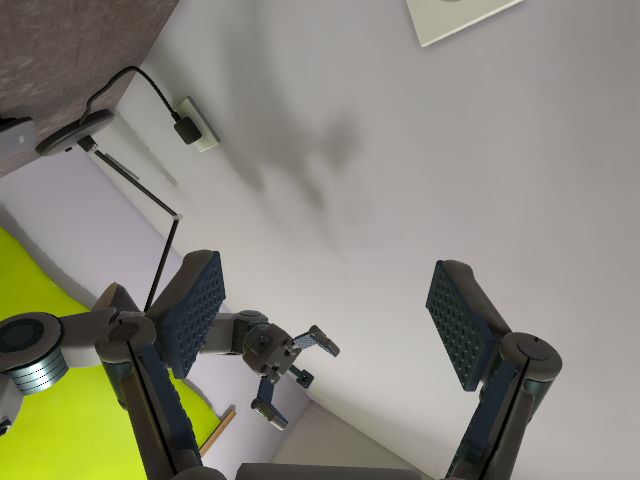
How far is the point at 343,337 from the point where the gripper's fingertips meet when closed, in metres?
0.753

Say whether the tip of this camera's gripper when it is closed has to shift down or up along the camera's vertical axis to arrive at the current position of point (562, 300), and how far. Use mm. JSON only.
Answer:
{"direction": "down", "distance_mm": 47}

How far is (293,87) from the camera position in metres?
0.369

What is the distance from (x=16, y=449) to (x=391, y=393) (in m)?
1.272

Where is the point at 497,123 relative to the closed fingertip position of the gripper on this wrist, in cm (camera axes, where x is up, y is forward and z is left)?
(11.4, 12.7, -14.3)

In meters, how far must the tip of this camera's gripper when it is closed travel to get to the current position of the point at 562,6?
0.225

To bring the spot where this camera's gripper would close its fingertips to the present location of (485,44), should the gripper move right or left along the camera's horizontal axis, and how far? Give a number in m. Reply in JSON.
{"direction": "right", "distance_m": 0.117}

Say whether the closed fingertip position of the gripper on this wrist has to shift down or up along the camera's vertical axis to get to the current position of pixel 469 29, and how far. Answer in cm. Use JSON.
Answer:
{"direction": "up", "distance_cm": 17.1}

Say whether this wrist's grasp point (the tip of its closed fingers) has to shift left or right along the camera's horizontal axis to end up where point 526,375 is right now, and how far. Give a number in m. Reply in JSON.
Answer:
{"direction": "right", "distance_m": 0.052}

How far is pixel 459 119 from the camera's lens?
0.279 meters

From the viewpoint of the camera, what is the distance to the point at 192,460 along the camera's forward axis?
0.228 ft

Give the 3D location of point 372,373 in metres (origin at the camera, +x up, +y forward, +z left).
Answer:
(-0.377, 0.902, -0.148)

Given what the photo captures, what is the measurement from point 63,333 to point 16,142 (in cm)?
28.0

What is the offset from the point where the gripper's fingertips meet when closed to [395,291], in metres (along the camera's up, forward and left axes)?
(-0.068, 0.398, -0.123)

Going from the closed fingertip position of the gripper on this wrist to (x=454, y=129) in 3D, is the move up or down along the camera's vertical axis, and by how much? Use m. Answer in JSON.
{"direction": "up", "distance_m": 0.118}

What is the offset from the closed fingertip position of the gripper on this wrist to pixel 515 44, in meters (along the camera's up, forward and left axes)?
(0.153, 0.086, -0.133)

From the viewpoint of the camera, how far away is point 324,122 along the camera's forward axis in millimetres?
376

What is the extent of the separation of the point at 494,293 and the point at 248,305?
40.87 inches

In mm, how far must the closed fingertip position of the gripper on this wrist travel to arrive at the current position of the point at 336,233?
390

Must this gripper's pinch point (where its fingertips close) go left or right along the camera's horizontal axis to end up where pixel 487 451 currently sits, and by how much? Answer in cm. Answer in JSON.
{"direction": "right", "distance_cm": 3.3}
